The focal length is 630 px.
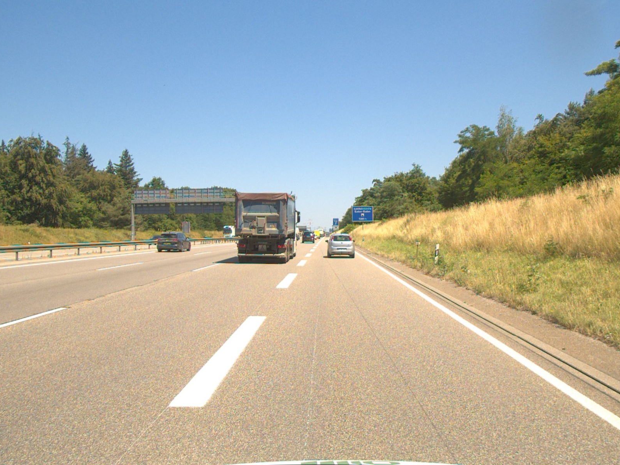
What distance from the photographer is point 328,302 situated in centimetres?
1397

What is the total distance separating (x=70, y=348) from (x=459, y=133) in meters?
70.3

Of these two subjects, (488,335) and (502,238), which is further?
(502,238)

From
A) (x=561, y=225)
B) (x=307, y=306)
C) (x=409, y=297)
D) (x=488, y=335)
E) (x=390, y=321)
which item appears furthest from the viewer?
(x=561, y=225)

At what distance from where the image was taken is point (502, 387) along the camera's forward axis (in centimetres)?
631

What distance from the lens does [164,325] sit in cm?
1022

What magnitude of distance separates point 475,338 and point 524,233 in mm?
11304

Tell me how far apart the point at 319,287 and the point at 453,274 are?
4992mm

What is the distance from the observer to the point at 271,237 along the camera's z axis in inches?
1216

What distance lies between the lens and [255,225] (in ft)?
95.9

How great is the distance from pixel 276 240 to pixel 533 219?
1363 cm

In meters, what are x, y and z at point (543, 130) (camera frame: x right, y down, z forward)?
(27.81, -11.67, 74.29)

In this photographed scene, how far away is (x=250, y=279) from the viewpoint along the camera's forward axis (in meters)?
20.0

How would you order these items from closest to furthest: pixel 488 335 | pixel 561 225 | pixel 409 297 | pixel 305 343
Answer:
1. pixel 305 343
2. pixel 488 335
3. pixel 409 297
4. pixel 561 225

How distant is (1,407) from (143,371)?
5.79 feet

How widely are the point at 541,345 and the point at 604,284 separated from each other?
3.89m

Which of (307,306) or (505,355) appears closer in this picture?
(505,355)

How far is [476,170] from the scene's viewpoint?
7138 cm

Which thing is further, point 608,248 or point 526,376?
point 608,248

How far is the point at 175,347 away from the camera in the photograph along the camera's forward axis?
831cm

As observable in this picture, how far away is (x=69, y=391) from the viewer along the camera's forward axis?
19.7 ft

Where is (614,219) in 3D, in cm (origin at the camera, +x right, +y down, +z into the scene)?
(716, -29, 1462)

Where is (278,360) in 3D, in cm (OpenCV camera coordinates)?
(-38, 147, 754)
